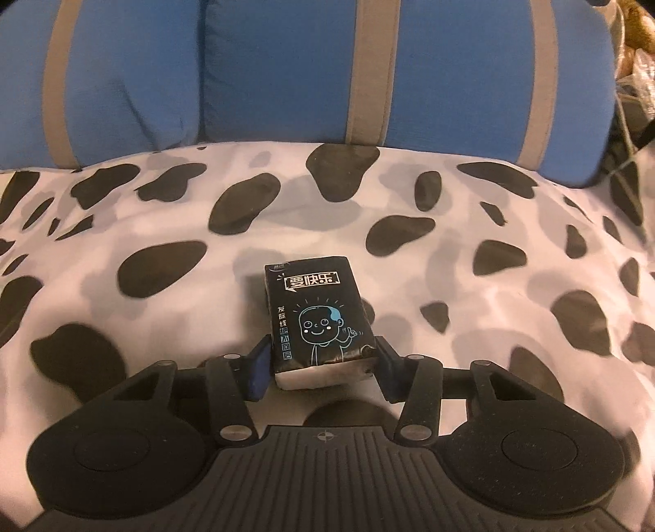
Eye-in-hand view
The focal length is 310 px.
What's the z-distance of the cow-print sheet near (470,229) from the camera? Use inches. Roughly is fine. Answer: Approximately 10 inches.
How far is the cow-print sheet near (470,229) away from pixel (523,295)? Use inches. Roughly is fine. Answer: Approximately 3 inches.
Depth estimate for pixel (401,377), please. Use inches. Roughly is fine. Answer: Approximately 4 inches.
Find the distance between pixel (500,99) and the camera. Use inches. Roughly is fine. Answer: Approximately 11 inches.
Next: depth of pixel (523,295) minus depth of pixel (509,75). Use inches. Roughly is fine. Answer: Approximately -2 inches.
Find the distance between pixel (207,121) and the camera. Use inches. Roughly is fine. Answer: Approximately 12 inches.
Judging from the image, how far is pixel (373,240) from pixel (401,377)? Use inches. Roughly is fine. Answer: Approximately 6 inches.
